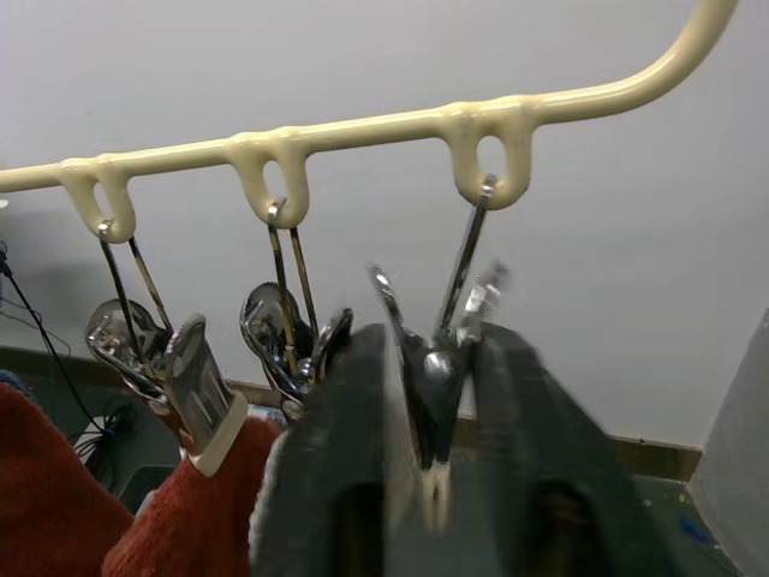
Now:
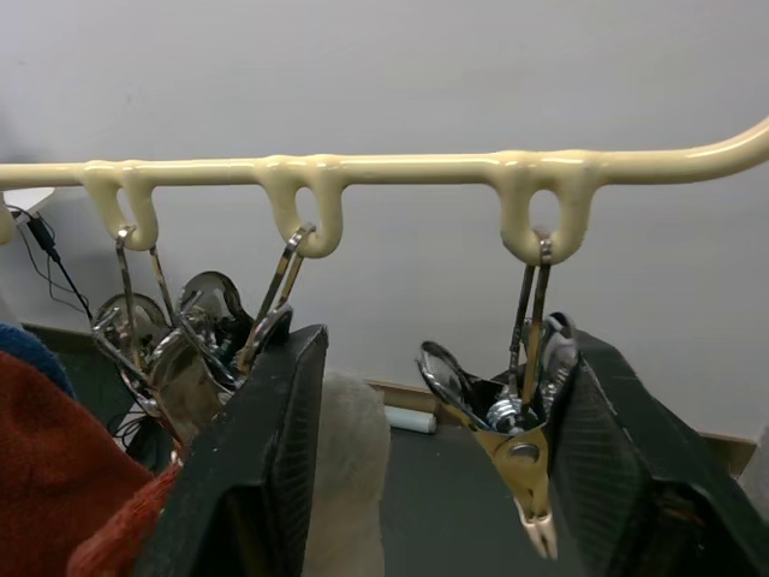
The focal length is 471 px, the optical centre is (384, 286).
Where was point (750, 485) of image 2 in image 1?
[696, 491]
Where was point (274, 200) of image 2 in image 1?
moved
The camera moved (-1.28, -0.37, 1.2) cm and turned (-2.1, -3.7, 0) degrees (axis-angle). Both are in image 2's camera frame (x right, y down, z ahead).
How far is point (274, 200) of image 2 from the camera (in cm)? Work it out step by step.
Same point in image 1: it moved, so can't triangulate
Depth ≈ 9.7 cm
